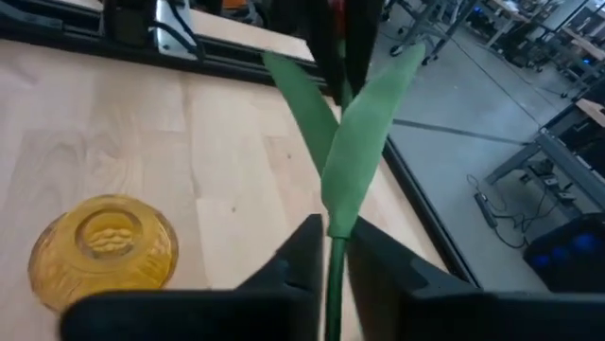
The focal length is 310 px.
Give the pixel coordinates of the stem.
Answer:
[333, 270]

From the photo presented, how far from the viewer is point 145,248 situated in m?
0.168

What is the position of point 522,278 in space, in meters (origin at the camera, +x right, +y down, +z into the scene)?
(1.371, 0.665, 1.900)

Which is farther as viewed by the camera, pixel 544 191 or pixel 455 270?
pixel 544 191

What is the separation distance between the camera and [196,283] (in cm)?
25.4

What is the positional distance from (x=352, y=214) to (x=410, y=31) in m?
3.937

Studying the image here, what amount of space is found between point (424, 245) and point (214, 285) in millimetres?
277

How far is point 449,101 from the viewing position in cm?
326.7

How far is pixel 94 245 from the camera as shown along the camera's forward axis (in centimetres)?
15.3

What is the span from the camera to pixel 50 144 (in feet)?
0.903

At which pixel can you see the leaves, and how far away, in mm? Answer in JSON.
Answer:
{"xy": [331, 204], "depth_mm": 98}

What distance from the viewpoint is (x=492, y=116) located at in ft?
11.637

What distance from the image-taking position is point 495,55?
5.317m

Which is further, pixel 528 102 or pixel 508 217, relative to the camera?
pixel 528 102

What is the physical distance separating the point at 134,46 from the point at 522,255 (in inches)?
97.96

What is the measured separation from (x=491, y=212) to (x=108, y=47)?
8.025ft

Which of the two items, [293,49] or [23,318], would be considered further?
[293,49]

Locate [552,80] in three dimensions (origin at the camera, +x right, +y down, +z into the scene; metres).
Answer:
(4.016, -1.469, 4.887)

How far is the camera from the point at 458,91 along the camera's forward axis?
3604mm
